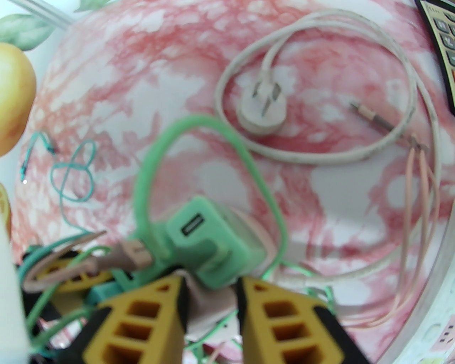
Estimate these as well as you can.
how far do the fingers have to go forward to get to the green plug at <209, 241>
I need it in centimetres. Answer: 1.6 cm
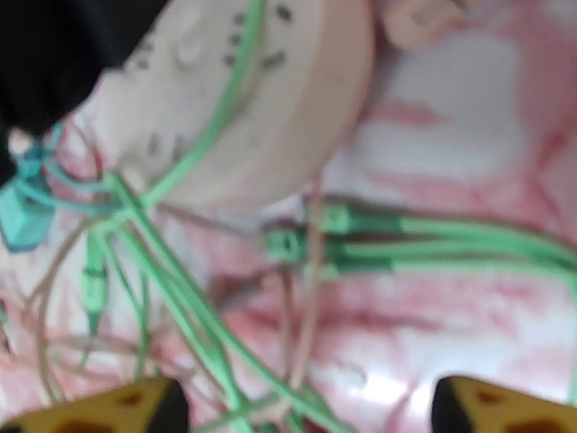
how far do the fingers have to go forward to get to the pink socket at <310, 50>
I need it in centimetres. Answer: 6.7 cm
